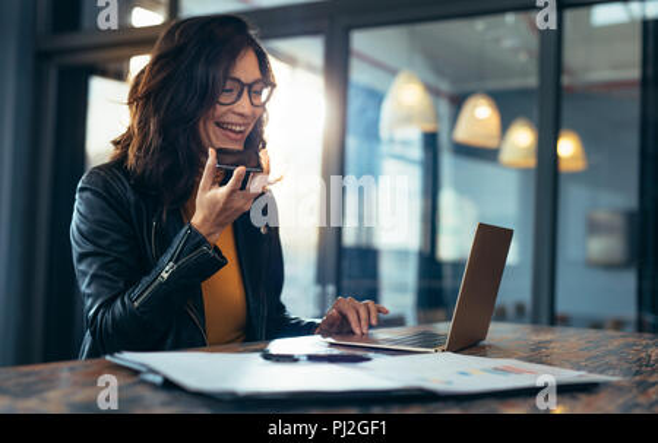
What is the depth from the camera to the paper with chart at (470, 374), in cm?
76.2
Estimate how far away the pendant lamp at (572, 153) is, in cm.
605.1
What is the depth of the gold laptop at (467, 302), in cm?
110.2
